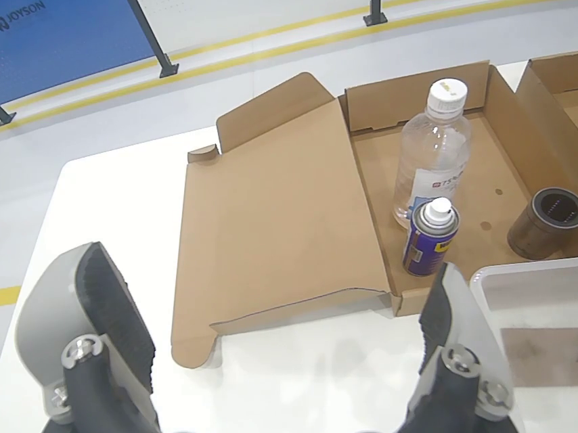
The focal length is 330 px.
The dark cylinder at [544, 220] — how wide is it in reality?
Looks like 5.4 centimetres.
So how far away from us is the spray can at [432, 237] in this picture?
The spray can at [432, 237] sits about 30.7 centimetres away.
I need the length of the dark cylinder at [544, 220].
It comes to about 8.2 centimetres.
